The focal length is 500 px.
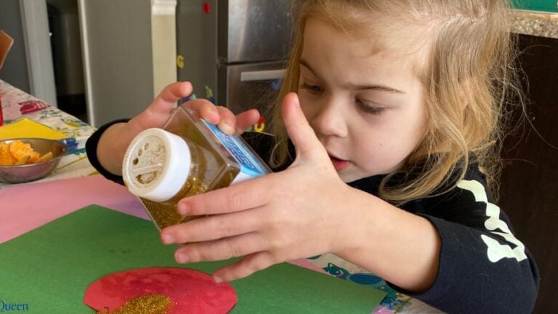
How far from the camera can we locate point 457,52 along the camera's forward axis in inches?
23.7

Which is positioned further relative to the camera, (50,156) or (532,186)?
(532,186)

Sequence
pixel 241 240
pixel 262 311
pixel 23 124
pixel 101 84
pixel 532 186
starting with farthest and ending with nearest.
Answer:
pixel 101 84
pixel 532 186
pixel 23 124
pixel 262 311
pixel 241 240

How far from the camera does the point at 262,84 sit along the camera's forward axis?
2.11 m

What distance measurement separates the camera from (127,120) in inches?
30.5

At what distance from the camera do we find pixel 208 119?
1.47 ft

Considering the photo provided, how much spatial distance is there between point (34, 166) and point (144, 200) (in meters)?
0.38

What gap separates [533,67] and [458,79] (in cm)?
73

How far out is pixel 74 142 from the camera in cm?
90

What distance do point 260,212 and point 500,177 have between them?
111cm

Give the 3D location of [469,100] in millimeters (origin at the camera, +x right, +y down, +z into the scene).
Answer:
(241, -72, 646)

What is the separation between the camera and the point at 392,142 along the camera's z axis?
592 millimetres

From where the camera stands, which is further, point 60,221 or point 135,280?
point 60,221

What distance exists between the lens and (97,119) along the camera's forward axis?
8.99 ft

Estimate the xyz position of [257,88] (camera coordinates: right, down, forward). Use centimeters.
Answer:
(-9, -29, 211)

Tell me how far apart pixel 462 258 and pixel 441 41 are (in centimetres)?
25

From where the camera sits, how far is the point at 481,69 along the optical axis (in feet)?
2.17

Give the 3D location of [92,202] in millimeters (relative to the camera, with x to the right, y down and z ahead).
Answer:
(-253, 62, 674)

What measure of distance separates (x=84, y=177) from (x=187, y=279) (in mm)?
345

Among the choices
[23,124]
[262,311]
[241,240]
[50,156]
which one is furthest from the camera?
[23,124]

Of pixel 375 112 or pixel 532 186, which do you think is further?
pixel 532 186

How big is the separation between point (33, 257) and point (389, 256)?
0.37 meters

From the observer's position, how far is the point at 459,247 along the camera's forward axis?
502 mm
